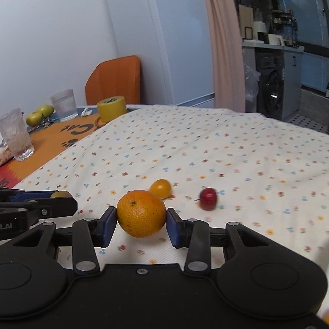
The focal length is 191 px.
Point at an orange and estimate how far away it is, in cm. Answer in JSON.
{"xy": [140, 213], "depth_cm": 13.0}
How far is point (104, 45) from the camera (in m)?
1.12
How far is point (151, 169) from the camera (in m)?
0.28
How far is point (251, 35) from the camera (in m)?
1.11
